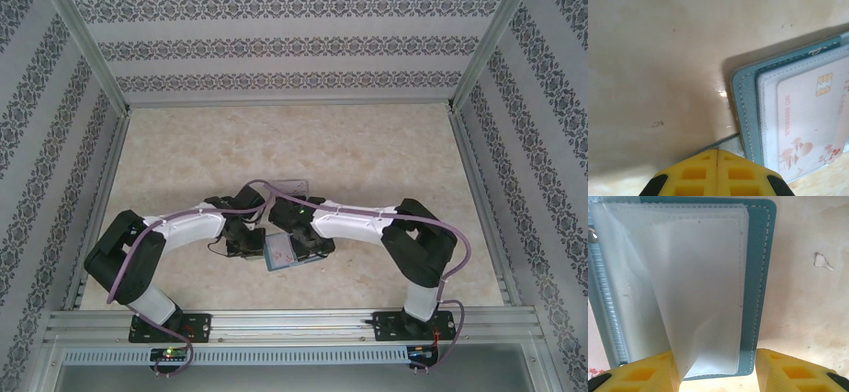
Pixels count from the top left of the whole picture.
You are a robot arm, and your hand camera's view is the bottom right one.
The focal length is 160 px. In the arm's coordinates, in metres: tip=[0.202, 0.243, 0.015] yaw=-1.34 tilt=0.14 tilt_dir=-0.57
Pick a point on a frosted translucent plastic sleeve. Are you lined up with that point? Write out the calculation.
Frosted translucent plastic sleeve: pixel (698, 290)
Where the gripper would land: (718, 349)
Error right in the image ≈ -0.010 m
Error up in the image ≈ 0.039 m
Image right, in the arm's axes = (cos(yaw), sin(yaw)) = (cos(-1.34), sin(-1.34)) = (0.229, -0.973)
Image up, in the arm's axes = (-sin(yaw), cos(yaw)) = (0.973, 0.229)
Move = error right × image right + error up × image up = -0.010 × (0.229, -0.973) + 0.039 × (0.973, 0.229) = (0.036, 0.019) m
Goal = tip + move = (0.202, 0.243) + (0.036, 0.019) = (0.238, 0.262) m
Length of the move = √(0.036² + 0.019²) = 0.041 m
Lined up (within 0.02 m)? 0.041 ≥ 0.02, so no
